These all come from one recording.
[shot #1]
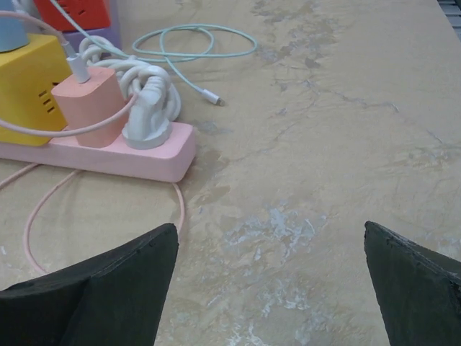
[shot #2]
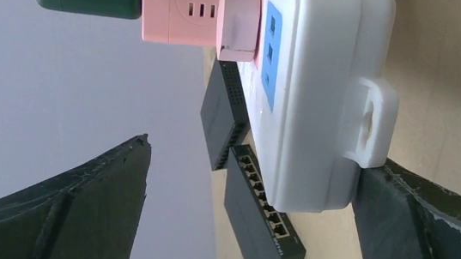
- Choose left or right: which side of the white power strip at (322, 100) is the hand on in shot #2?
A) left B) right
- A
